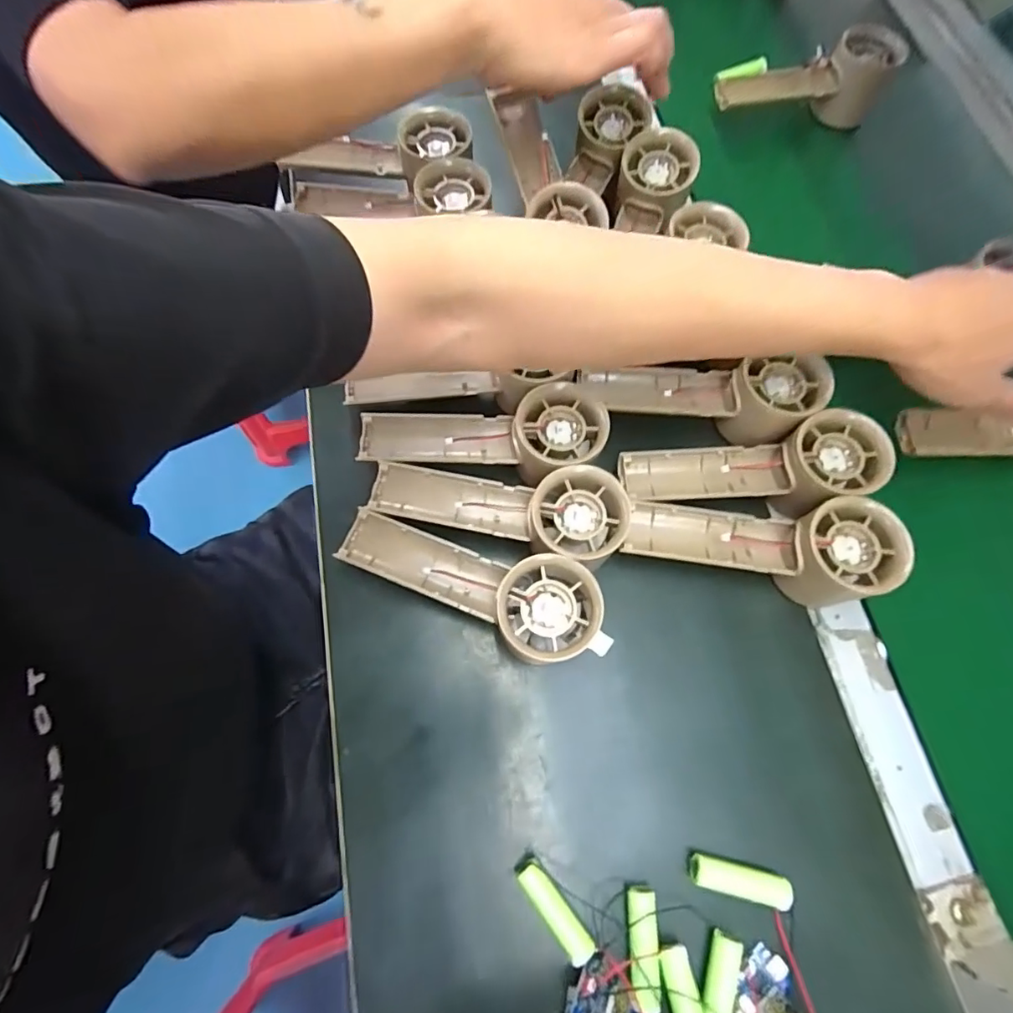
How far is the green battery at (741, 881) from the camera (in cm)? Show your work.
Edges: (688, 865), (794, 897)
Real size ≈ 6.0 cm
Size in the image = √((794 − 688)² + (897 − 865)²) = 111 px
Focal length ≈ 520 px
Depth = focal length × real size ÷ size in the image = 520 × 6.0 ÷ 111 = 28.1 cm
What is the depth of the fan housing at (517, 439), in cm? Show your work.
Edges: (357, 457), (610, 417)
Real size ≈ 16.5 cm
Size in the image = √((610 − 357)² + (457 − 417)²) = 256 px
Depth = focal length × real size ÷ size in the image = 520 × 16.5 ÷ 256 = 33.5 cm
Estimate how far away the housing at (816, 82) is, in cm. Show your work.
Edges: (721, 111), (906, 41)
Real size ≈ 18.2 cm
Size in the image = √((906 − 721)² + (111 − 41)²) = 198 px
Depth = focal length × real size ÷ size in the image = 520 × 18.2 ÷ 198 = 47.8 cm
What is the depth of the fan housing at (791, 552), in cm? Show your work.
Edges: (620, 552), (912, 545)
Real size ≈ 18.3 cm
Size in the image = √((912 − 620)² + (552 − 545)²) = 292 px
Depth = focal length × real size ÷ size in the image = 520 × 18.3 ÷ 292 = 32.6 cm
